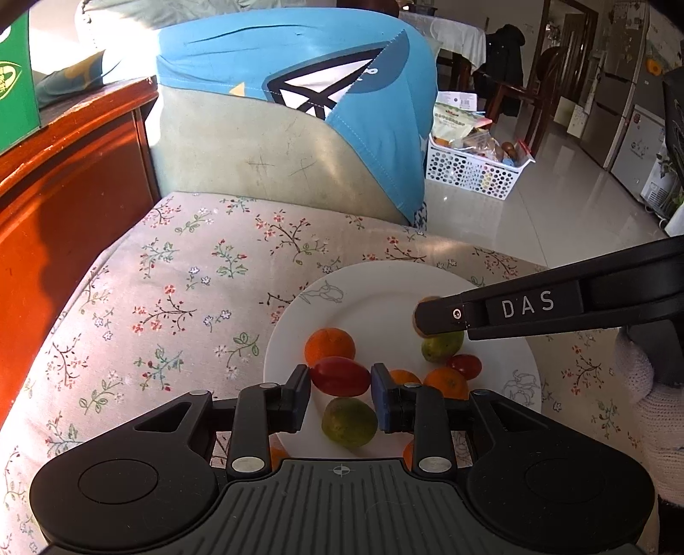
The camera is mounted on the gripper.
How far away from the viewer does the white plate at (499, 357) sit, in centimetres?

23 centimetres

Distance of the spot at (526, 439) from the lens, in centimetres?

6 centimetres

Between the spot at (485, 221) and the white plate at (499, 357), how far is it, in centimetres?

94 centimetres

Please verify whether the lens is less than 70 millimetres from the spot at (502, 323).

no

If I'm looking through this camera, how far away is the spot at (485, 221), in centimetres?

103 centimetres

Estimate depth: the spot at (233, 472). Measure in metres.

0.06 metres

